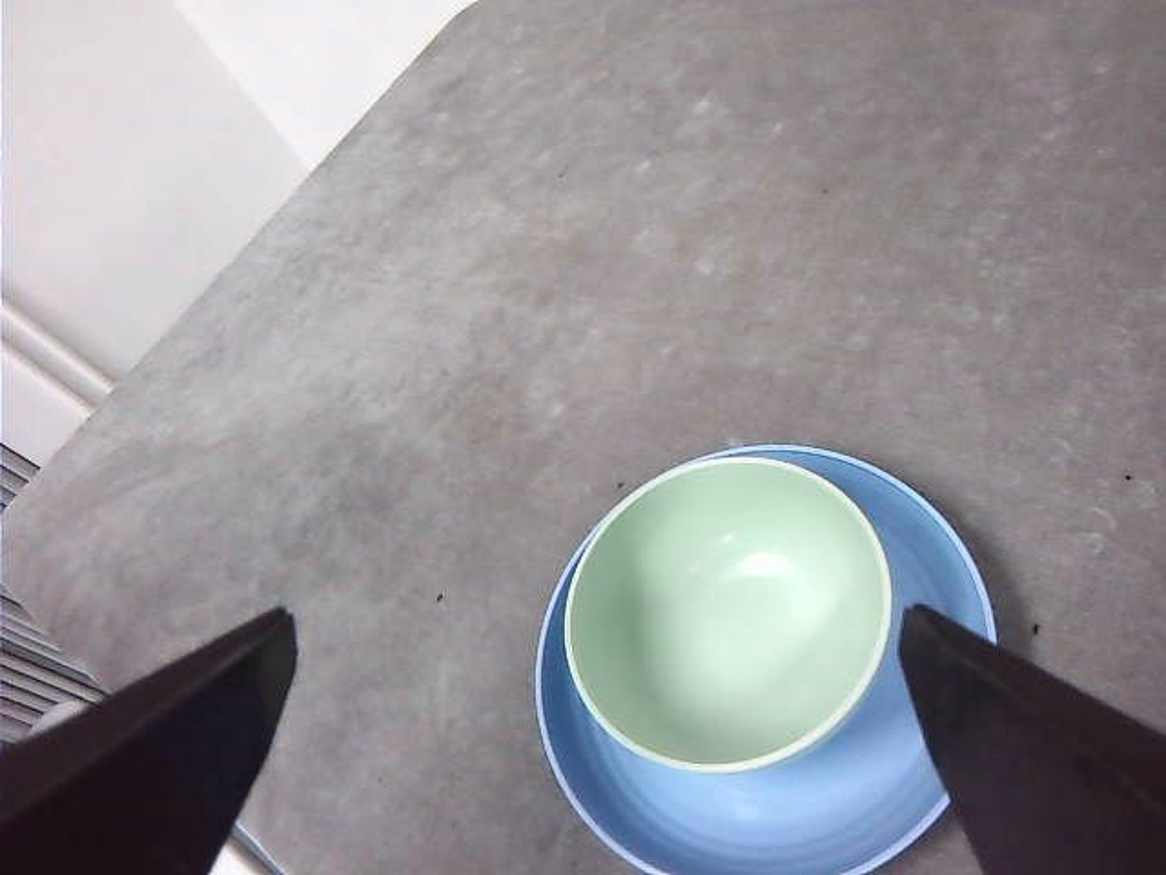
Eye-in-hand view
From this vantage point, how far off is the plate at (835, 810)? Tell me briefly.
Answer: Measured from the camera, the plate at (835, 810) is 324 mm away.
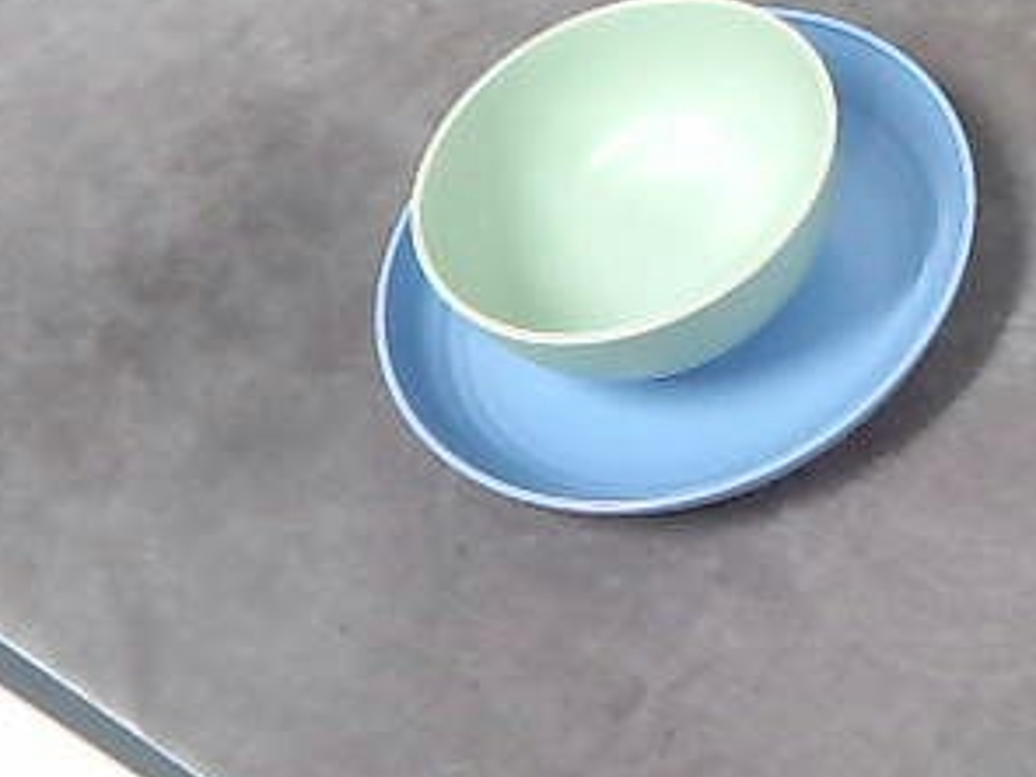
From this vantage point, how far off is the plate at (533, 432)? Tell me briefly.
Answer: Measured from the camera, the plate at (533, 432) is 502 mm away.
